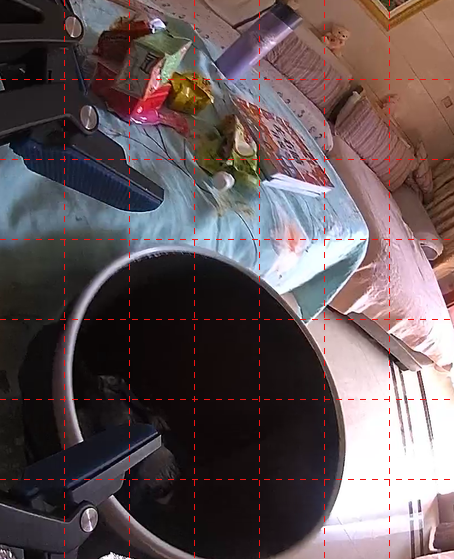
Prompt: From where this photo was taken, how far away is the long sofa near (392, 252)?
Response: Around 1.300 m.

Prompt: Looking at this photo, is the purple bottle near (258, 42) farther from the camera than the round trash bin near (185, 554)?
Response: Yep.

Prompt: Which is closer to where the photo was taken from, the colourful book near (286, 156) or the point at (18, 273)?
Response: The point at (18, 273).

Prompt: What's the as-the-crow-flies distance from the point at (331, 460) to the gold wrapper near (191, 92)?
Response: Around 0.401 m.

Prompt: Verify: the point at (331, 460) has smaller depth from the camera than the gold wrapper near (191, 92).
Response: Yep.

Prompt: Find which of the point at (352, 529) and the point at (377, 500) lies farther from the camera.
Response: The point at (377, 500).

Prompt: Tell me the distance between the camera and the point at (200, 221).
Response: Around 0.279 m.

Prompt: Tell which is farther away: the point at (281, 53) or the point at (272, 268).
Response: The point at (281, 53).

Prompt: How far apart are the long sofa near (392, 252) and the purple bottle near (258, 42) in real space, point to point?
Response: Around 1.043 m.

